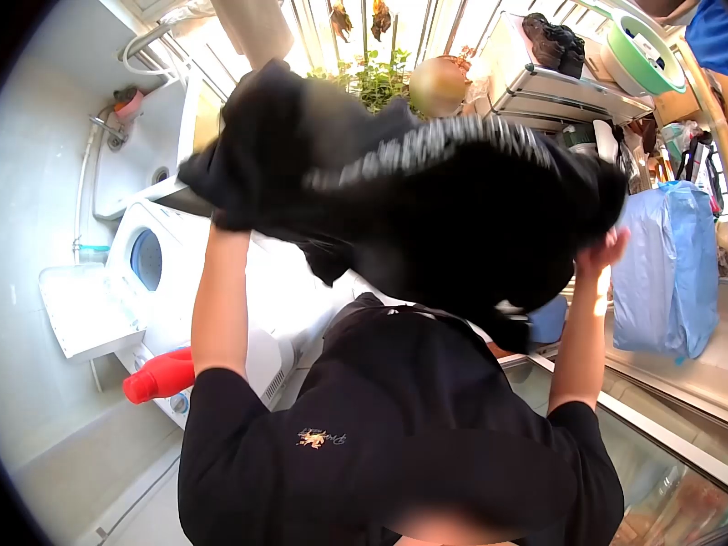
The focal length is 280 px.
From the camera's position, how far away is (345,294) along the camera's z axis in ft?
5.074

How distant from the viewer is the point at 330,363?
374 mm

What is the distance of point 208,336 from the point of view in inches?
13.67

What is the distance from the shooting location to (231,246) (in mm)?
339

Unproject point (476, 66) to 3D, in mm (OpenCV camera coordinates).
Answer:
(442, -865, 856)

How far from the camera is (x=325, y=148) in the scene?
0.245m

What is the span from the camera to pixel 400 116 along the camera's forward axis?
0.828ft

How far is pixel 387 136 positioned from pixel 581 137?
1.160 metres

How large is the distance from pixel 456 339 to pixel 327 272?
373mm

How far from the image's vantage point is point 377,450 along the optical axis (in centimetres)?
20.0

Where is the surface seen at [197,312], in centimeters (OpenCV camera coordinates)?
(-24.1, 5.6, 35.0)

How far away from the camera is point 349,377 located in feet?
1.035

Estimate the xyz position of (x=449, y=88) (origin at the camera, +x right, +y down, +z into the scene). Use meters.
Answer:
(0.359, -0.826, 1.006)

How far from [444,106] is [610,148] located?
2.498 feet

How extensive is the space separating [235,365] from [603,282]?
1.921ft

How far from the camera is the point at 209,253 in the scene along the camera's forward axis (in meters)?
0.339
